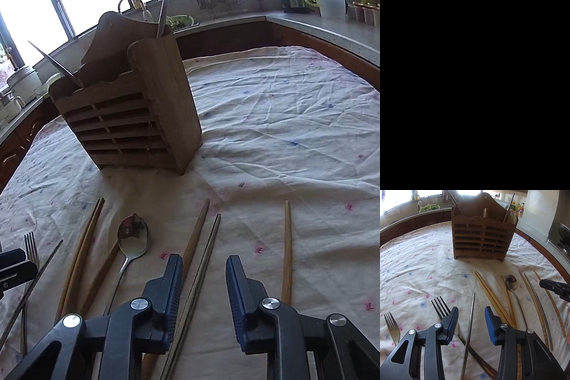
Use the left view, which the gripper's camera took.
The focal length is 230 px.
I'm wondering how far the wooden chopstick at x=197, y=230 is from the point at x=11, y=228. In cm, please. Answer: 32 cm
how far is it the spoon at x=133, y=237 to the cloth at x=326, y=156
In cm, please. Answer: 19 cm
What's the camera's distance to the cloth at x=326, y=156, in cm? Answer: 19 cm
